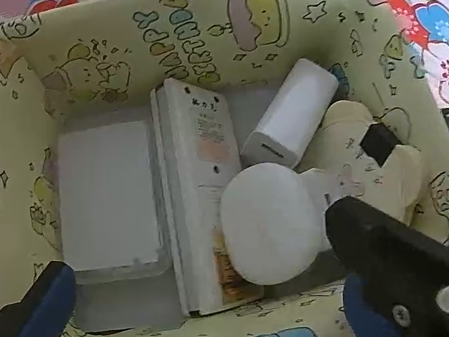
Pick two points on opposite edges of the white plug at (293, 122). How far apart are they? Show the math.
True size ≈ 2.7 cm
Endpoints: (268, 107), (313, 134)
Size in pixels = sqrt((313 - 268)^2 + (134 - 107)^2) = 52 px
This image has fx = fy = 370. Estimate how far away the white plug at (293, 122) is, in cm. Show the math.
Depth = focal length * true size / size in pixels = 370 * 2.7 / 52 = 19.2 cm
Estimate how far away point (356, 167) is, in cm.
17.3
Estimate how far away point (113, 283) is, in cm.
19.6
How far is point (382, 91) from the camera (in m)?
0.169
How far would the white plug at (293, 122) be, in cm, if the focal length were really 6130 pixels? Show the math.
Depth = focal length * true size / size in pixels = 6130 * 2.7 / 52 = 318.3 cm
